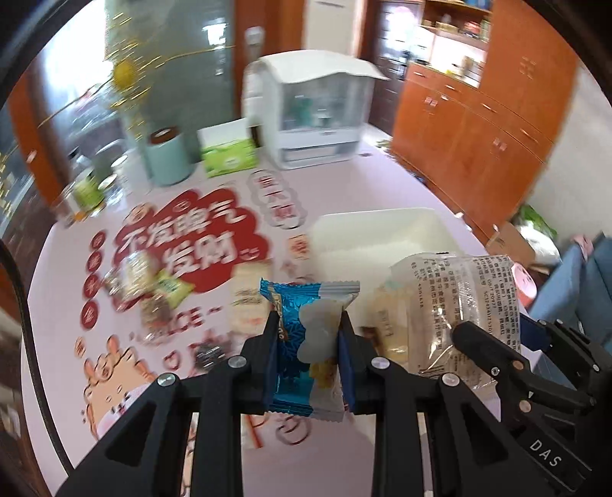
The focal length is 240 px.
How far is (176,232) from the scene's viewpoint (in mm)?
418

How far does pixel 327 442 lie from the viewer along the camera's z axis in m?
0.23

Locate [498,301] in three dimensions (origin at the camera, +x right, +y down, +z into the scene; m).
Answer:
(0.129, 0.028, 0.115)

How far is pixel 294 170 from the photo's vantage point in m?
0.56

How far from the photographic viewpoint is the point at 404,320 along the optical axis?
0.422 ft

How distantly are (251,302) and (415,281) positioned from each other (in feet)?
0.82

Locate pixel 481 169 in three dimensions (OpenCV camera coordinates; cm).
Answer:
(130.1, -66.2, 127.7)

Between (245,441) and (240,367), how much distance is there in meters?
0.24

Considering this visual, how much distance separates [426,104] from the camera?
145.4cm

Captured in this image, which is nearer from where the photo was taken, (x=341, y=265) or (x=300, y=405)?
(x=300, y=405)

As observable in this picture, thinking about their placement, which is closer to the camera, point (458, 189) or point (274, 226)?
point (274, 226)

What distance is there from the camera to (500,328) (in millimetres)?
110

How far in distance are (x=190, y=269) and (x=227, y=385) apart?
353 mm

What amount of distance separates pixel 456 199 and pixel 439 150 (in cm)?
42.9

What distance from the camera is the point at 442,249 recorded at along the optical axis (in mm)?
360

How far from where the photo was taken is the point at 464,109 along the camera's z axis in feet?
3.85

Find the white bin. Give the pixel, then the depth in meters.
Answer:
(383, 229), 0.391 meters

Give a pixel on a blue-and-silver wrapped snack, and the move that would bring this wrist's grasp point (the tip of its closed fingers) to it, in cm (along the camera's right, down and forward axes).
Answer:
[302,306], offset (-0.1, -1.4, -2.5)

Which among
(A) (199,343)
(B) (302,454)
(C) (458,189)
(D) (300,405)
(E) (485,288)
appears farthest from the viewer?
(C) (458,189)
